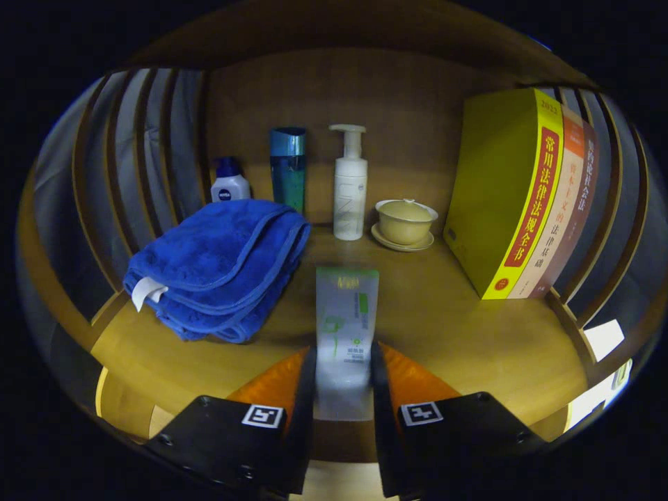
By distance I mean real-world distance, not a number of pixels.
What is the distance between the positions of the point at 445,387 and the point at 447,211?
1.435 feet

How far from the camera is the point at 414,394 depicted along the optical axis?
0.069 metres

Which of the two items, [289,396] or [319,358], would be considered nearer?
[289,396]

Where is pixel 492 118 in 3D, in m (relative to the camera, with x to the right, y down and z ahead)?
(0.215, -0.213, 0.193)

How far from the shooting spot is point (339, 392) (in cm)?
10.6

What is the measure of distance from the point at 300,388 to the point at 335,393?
0.124 feet

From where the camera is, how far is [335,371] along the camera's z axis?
0.112 meters

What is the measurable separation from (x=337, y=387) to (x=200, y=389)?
0.156 metres

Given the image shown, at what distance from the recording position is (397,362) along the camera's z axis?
10.6 cm

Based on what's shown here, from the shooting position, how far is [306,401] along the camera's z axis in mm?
70

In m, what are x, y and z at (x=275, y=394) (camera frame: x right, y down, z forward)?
(-0.026, 0.070, 0.074)

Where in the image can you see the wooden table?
(463,341)

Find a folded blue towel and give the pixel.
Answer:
[220, 267]

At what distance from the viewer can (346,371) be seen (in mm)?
112

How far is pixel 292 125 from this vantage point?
1.198 ft

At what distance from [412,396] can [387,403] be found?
11 millimetres

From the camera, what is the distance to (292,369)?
0.335 ft
